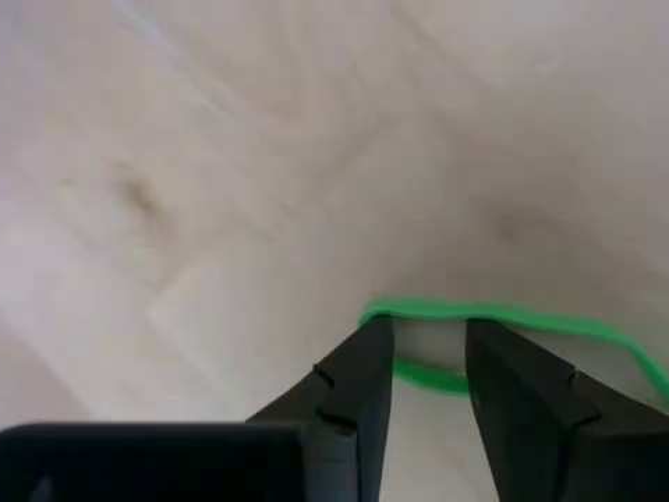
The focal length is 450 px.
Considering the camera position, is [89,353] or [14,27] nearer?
[14,27]

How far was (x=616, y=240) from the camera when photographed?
0.090 m

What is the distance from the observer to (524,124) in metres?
0.092

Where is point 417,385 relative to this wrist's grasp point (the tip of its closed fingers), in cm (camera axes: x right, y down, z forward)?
(-0.1, 1.4, 0.2)

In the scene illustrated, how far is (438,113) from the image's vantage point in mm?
98

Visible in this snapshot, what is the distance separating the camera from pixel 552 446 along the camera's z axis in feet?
0.193

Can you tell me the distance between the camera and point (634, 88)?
0.082 m

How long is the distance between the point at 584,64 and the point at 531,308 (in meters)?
0.053

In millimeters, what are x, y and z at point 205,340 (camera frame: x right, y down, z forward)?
(-38, 27, 138)

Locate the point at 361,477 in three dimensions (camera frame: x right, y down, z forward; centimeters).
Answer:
(0.4, 3.2, 6.3)

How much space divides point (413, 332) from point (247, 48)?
7.8 cm

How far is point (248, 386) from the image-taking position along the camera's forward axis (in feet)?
0.448

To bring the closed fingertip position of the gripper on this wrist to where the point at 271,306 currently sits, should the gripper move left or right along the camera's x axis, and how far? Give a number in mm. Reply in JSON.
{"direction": "left", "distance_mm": 39}

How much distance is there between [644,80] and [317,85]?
6.9cm

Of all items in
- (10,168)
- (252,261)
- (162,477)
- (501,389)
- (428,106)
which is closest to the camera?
(162,477)

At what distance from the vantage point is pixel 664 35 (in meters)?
0.079

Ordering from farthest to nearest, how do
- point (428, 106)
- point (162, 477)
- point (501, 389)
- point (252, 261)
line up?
point (252, 261) > point (428, 106) > point (501, 389) > point (162, 477)

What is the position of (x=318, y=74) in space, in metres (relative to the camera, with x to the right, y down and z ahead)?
(-0.003, -0.041, 0.105)

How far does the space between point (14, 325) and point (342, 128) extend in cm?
13.8

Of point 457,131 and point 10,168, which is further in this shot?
point 10,168

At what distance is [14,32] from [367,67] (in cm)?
10.2

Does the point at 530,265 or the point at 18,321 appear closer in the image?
the point at 530,265

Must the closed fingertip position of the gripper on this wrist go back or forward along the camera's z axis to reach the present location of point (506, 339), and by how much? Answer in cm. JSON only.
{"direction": "back", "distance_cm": 2.2}

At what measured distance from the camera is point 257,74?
0.364ft

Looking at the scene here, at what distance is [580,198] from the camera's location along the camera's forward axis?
0.091m

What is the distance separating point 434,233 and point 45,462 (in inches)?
3.29

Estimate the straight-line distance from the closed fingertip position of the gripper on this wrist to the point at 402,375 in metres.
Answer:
0.013
